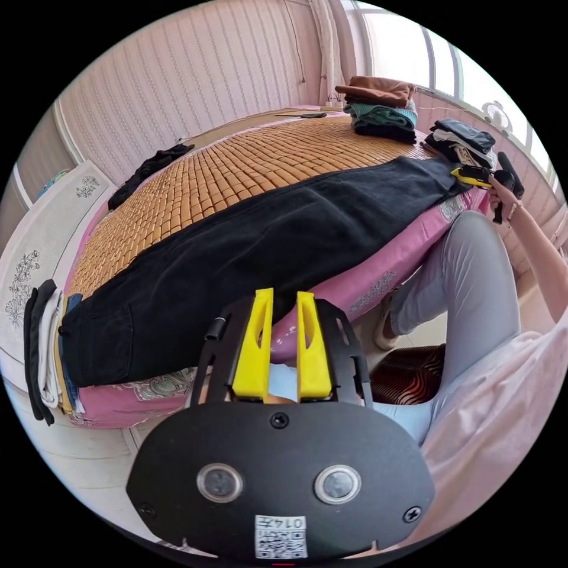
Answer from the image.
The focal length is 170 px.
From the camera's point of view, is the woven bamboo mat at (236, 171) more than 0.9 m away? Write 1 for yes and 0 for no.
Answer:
0
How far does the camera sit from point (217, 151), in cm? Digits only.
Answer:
65.3
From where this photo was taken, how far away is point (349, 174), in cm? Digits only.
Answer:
30.8
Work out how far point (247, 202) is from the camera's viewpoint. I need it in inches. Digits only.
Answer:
11.9
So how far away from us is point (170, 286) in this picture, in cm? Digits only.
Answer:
22.5
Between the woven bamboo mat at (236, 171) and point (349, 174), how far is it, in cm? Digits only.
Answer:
35.6
